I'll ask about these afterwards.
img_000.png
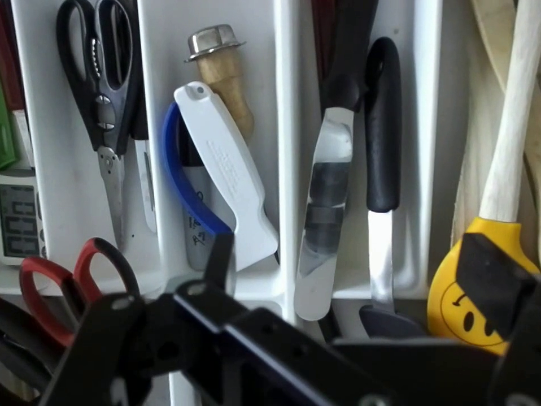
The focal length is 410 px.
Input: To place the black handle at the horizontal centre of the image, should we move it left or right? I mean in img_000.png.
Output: left
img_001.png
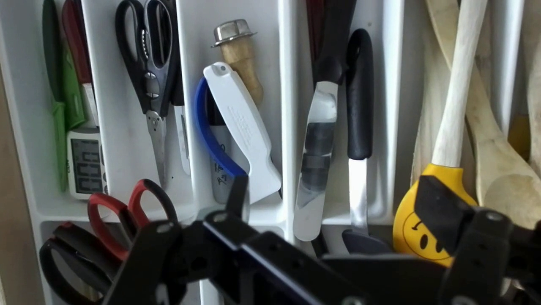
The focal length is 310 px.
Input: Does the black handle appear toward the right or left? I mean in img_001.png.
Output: right
